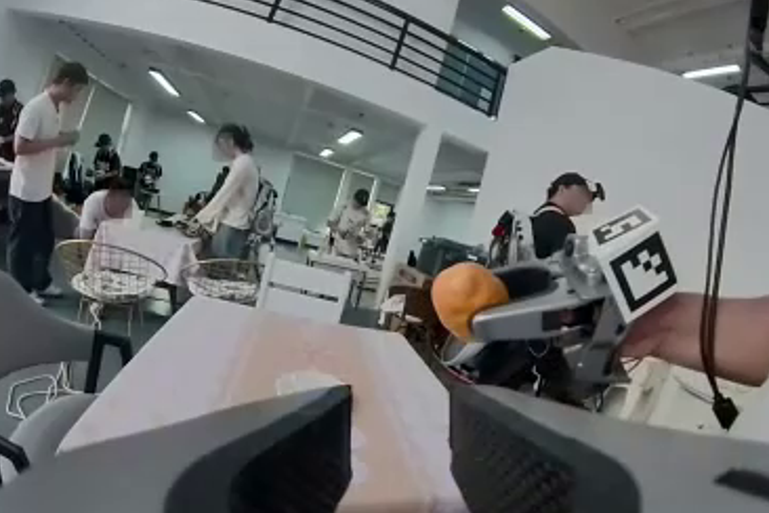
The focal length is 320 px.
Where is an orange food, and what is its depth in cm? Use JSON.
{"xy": [465, 289], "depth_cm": 28.0}
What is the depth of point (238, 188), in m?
2.040
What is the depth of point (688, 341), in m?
0.241
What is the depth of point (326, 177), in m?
7.013
